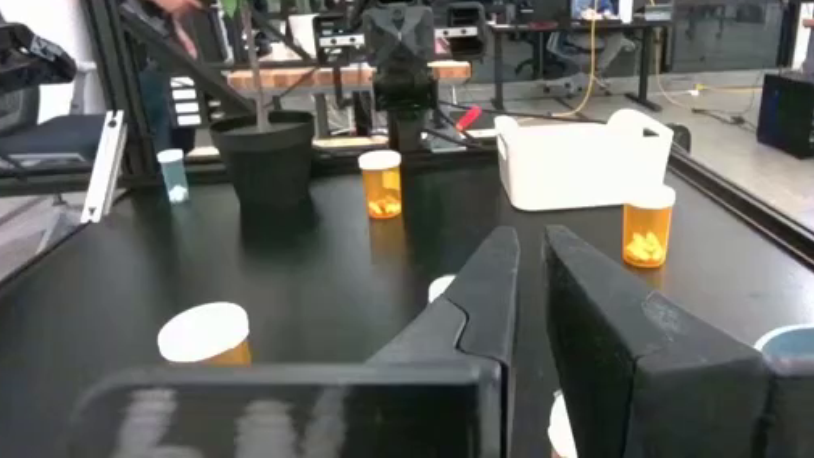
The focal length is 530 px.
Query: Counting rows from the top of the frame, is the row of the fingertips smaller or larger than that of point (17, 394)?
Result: The row number is smaller for the fingertips.
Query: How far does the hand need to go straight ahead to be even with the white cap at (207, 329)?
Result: It's 14.5 cm.
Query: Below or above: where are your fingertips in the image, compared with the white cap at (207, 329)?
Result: The fingertips appear above the white cap at (207, 329) in the image.
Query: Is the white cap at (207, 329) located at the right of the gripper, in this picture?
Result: no
